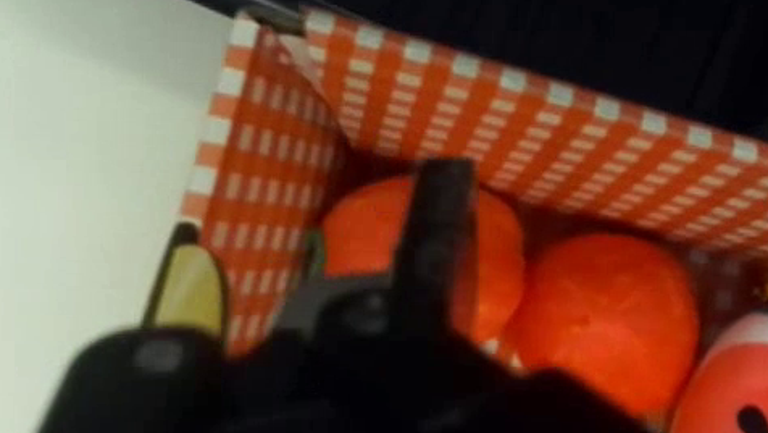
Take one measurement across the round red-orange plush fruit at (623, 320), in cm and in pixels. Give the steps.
Physical size ≈ 4.9 cm
Edge pixels: (525, 278), (697, 353)
Size in pixels = √((697 - 525)² + (353 - 278)²) = 188 px
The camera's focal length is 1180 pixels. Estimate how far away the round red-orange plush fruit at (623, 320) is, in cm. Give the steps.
Depth = focal length · physical size / size in pixels = 1180 · 4.9 / 188 = 30.8 cm
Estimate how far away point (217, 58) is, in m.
0.343
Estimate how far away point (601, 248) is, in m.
0.316
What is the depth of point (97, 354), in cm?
10.8
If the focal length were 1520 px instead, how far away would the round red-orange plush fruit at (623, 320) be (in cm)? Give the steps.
Depth = focal length · physical size / size in pixels = 1520 · 4.9 / 188 = 39.6 cm
